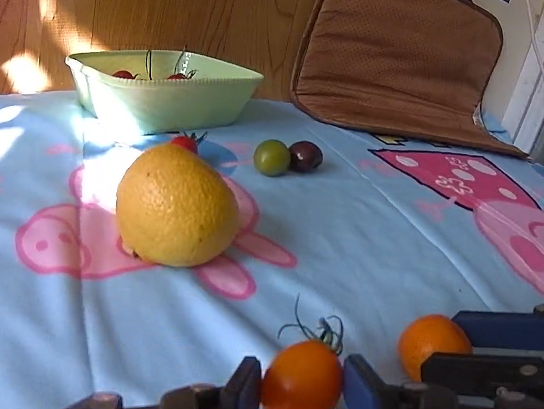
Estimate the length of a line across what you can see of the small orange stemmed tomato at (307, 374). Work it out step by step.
Physical size ≈ 2.5 cm
Opposite edges: (265, 374), (342, 375)
Apparent size = √((342 − 265)² + (375 − 374)²) = 77 px
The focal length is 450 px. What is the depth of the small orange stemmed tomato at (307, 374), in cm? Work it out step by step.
Distance = focal length × physical size ÷ apparent size = 450 × 2.5 ÷ 77 = 14.6 cm
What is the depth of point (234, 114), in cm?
42.9
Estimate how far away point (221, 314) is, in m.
0.211
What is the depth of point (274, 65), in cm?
58.4
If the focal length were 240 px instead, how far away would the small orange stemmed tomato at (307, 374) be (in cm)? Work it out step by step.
Distance = focal length × physical size ÷ apparent size = 240 × 2.5 ÷ 77 = 7.8 cm
